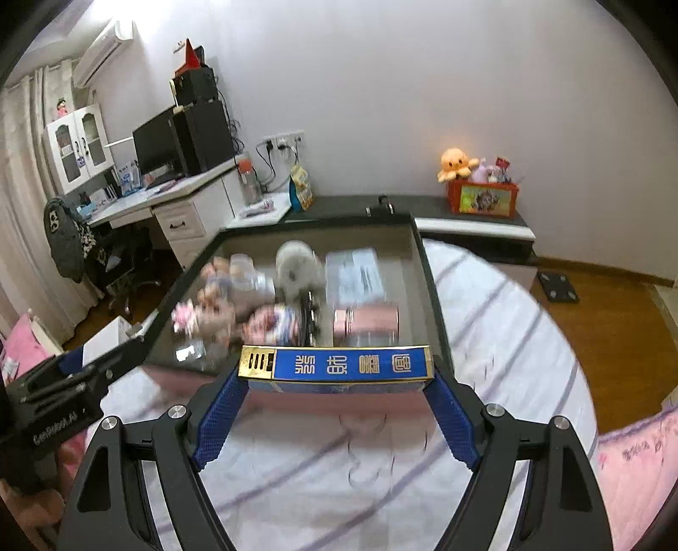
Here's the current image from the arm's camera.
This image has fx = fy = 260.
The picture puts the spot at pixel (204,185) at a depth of 107 cm.
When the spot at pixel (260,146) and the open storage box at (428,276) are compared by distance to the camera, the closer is the open storage box at (428,276).
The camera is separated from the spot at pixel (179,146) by 100 cm.
